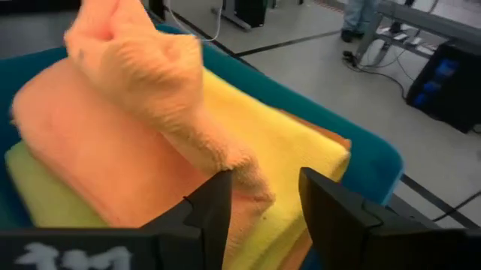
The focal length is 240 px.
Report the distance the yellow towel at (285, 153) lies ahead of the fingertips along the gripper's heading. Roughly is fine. approx. 4 cm
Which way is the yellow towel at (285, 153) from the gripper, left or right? right
